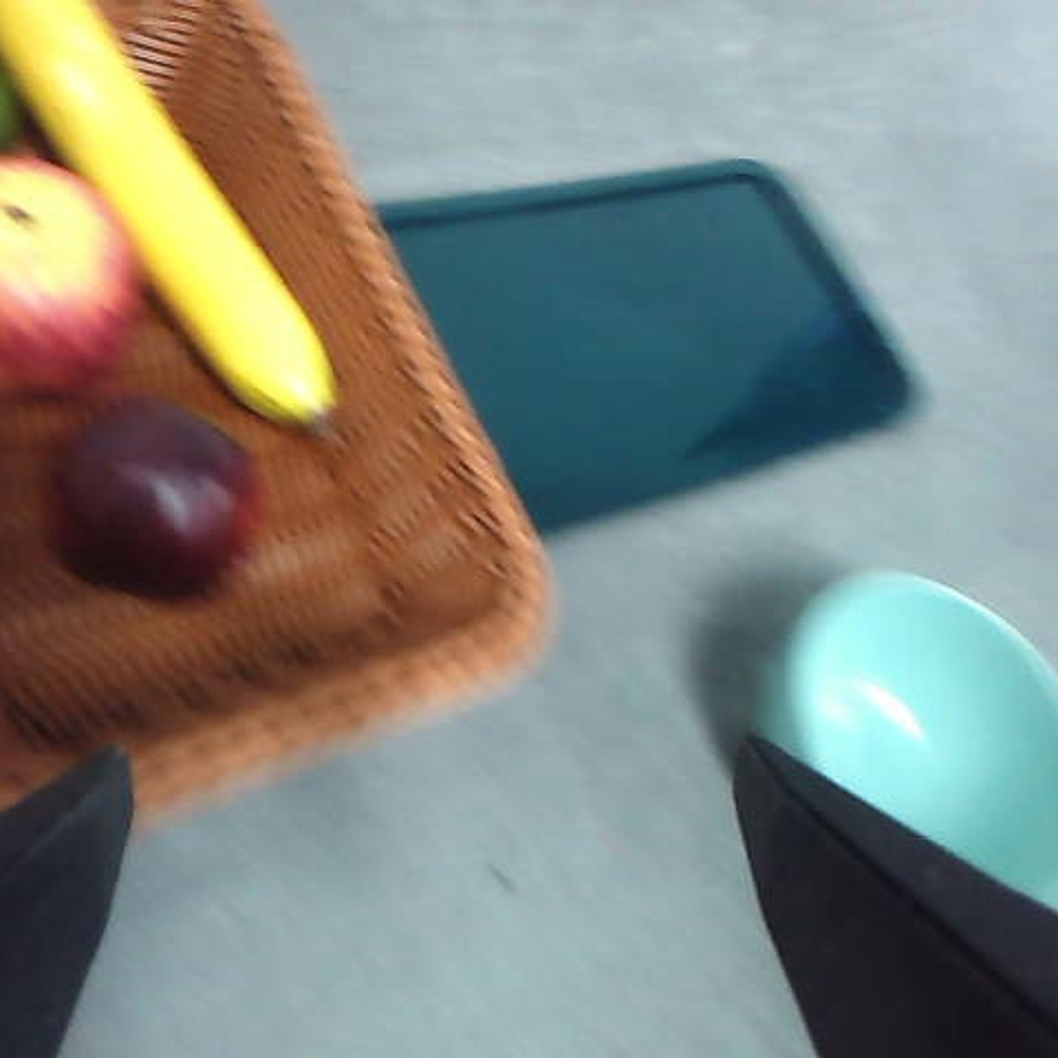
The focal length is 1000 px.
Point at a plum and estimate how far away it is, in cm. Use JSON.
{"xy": [155, 494], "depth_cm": 28.2}
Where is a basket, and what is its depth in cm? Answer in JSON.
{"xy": [444, 640], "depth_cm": 30.2}
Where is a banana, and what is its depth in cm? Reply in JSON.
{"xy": [155, 203], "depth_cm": 34.1}
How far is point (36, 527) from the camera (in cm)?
32.6
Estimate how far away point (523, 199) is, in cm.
47.0
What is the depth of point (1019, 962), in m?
0.074
